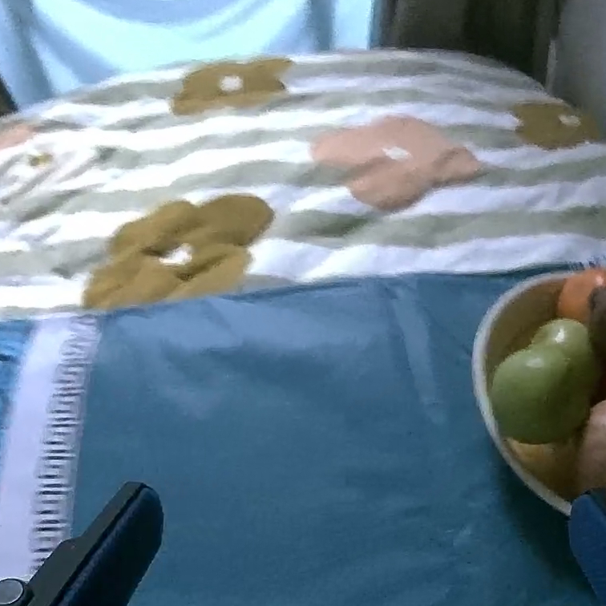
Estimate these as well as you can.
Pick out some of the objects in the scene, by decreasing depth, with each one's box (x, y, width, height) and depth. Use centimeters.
green apple: [531, 318, 72, 83], 27.9 cm
green apple: [489, 341, 103, 103], 23.7 cm

